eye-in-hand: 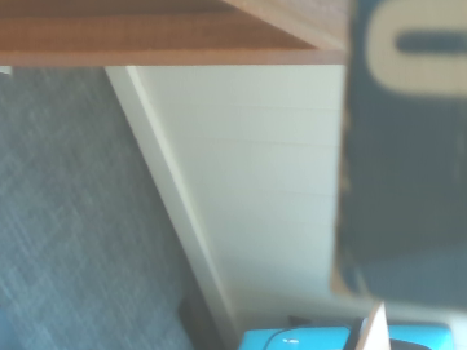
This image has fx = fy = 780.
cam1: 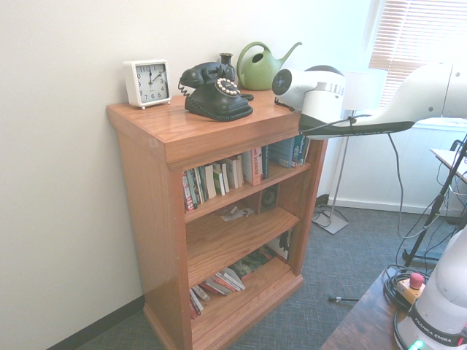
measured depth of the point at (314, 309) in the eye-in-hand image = 2.0 metres
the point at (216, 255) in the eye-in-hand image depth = 2.1 metres
